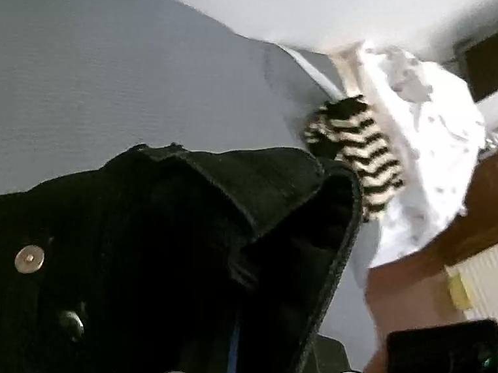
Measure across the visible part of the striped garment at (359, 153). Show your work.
Real span: about 26.6 cm
Edges: (322, 106), (393, 194)
Apparent span = sqrt((393 - 322)^2 + (194 - 106)^2) = 113 px
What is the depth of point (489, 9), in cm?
109.2
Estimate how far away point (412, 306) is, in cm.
283.7
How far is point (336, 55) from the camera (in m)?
1.011
